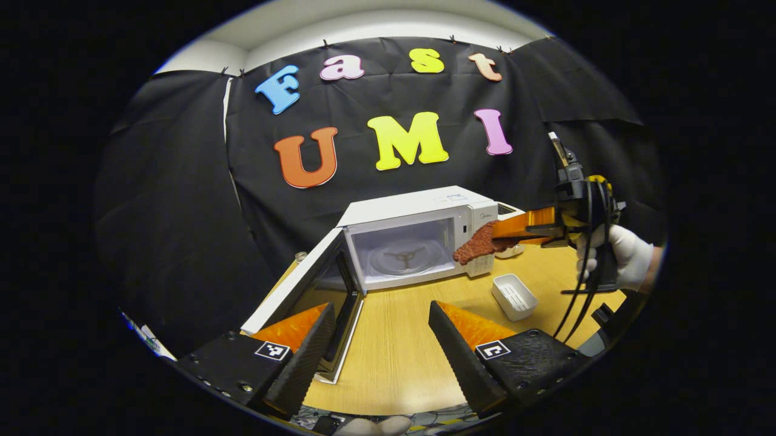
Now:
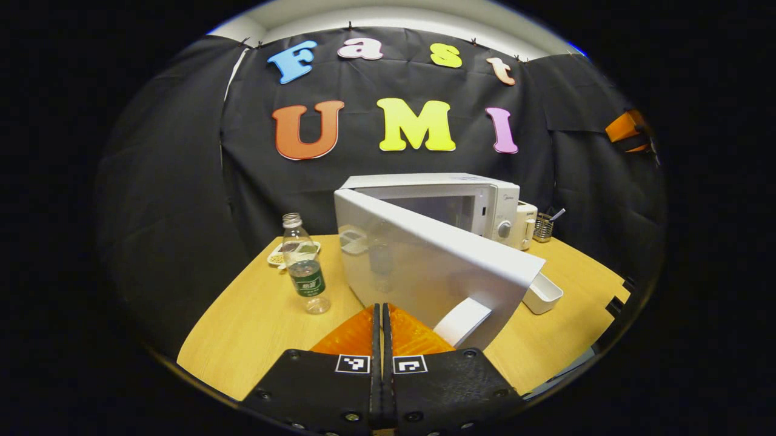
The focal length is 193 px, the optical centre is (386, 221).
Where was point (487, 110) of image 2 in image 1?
[476, 113]
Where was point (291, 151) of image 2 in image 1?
[297, 180]
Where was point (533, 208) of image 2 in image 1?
[523, 212]
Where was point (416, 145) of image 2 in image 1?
[410, 161]
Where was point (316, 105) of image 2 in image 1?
[312, 134]
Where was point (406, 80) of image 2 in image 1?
[391, 95]
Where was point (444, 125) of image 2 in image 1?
[435, 135]
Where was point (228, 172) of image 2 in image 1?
[244, 204]
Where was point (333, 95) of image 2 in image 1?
[325, 122]
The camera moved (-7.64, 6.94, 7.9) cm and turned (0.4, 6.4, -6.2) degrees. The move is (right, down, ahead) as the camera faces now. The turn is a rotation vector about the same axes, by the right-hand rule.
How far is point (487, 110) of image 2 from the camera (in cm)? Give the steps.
In image 1: (476, 113)
Lens distortion: too large to triangulate
Depth by eye ≈ 70.5 cm
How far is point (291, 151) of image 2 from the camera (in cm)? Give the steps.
In image 1: (297, 180)
Lens distortion: too large to triangulate
Depth by eye ≈ 65.9 cm
